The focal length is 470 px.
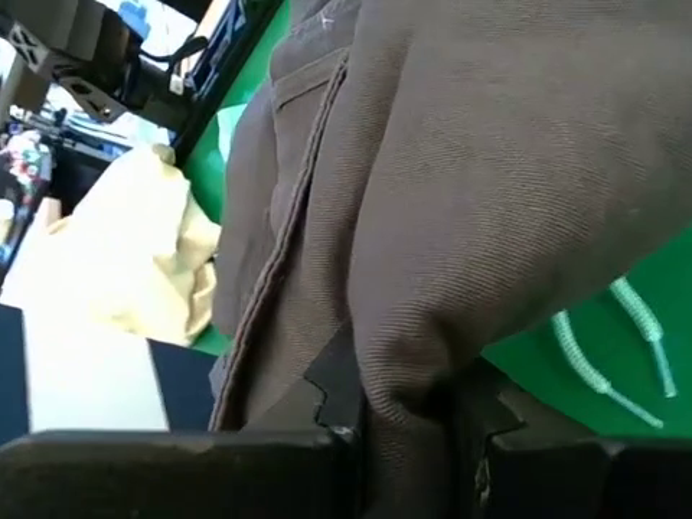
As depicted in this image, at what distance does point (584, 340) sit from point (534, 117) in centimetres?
13.9

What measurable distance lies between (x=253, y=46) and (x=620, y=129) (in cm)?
47.1

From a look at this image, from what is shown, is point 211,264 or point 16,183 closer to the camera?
point 211,264

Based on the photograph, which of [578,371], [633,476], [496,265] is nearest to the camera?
[633,476]

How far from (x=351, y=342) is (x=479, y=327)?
0.025 metres

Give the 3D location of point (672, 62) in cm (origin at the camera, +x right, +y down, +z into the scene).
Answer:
(5.2, -3.2, 7.5)

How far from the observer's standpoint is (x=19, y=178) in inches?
76.24

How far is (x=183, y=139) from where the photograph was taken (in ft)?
1.680

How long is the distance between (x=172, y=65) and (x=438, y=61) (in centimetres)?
48.0

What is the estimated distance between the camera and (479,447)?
0.061 meters

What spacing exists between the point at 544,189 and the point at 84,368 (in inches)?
9.20

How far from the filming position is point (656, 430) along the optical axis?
0.542 feet

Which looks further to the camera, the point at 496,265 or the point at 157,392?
the point at 157,392

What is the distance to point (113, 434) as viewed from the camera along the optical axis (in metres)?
0.036

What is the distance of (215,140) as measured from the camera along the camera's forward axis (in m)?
0.487

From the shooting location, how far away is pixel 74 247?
434 mm

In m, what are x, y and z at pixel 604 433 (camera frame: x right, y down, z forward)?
(0.098, 0.066, 0.176)

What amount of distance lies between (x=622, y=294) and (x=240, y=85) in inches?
16.43

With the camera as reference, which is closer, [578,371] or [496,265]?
[496,265]

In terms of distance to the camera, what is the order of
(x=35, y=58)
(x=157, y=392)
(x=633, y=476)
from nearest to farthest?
1. (x=633, y=476)
2. (x=157, y=392)
3. (x=35, y=58)

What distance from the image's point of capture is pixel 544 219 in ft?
0.247

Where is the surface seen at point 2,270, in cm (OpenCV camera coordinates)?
(-152.3, 4.7, 202.0)

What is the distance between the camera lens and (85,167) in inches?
80.98
